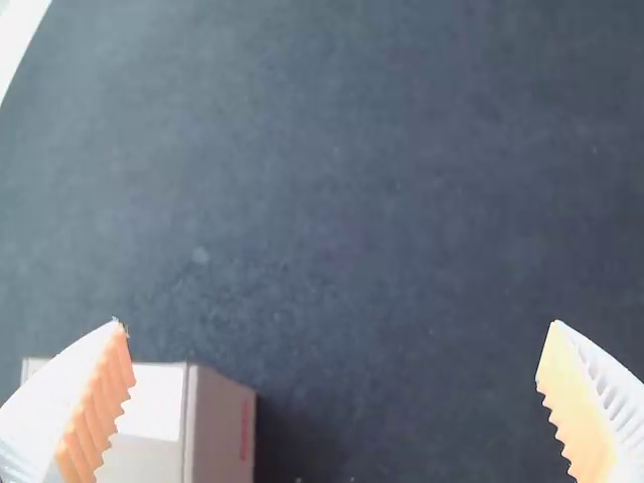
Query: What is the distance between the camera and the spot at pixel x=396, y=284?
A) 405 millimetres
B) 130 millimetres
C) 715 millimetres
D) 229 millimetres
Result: A
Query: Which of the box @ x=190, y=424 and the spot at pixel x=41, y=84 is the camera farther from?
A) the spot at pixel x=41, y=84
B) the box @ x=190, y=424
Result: A
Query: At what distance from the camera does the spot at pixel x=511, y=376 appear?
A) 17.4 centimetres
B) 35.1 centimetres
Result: B
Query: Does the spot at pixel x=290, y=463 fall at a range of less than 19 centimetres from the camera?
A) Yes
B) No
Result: B
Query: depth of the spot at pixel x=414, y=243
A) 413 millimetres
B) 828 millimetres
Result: A
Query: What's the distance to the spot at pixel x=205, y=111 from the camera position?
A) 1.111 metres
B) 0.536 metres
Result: B
